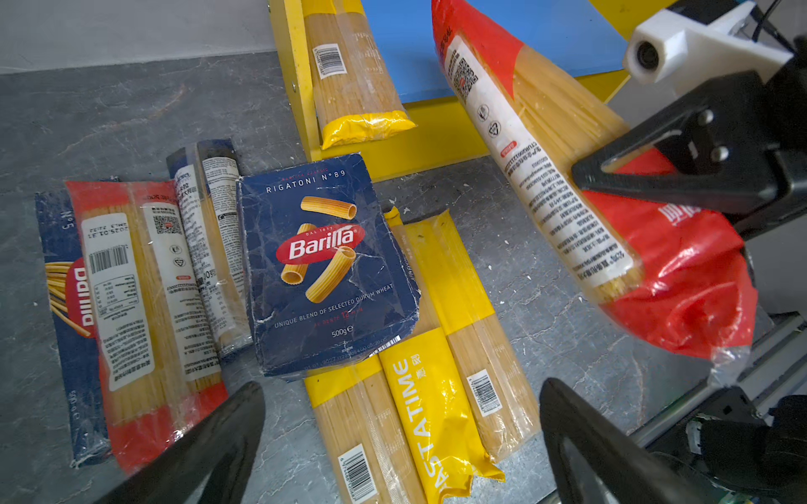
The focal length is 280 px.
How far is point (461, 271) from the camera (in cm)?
36.2
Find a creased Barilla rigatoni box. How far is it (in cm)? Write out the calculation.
Pixel: (332, 296)
Edges: (301, 165), (346, 362)
Apparent size = sqrt((346 - 301)^2 + (362 - 165)^2) = 202 px
True size ≈ 20.6 cm
Distance from the camera = focal length * true size / apparent size = 280 * 20.6 / 202 = 28.6 cm
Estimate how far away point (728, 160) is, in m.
0.136
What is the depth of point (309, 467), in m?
0.279
